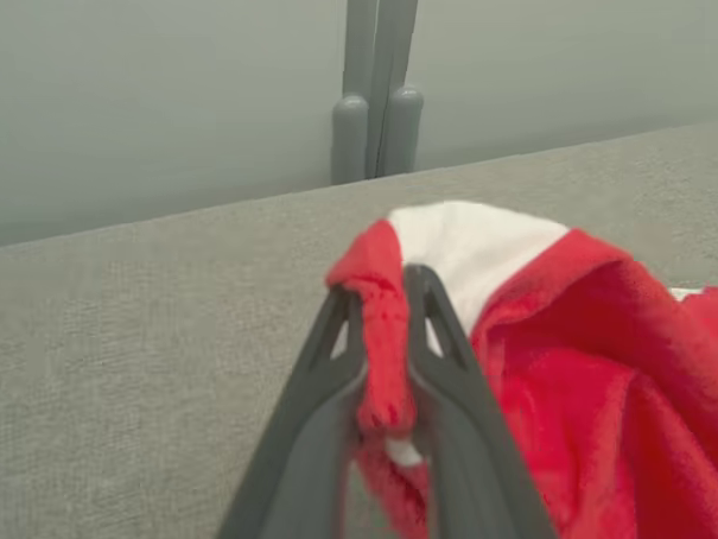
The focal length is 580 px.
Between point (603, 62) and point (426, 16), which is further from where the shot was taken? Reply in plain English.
Farther: point (603, 62)
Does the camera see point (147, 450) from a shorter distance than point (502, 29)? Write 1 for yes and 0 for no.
1
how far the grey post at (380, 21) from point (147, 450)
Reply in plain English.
My estimate is 477 mm.
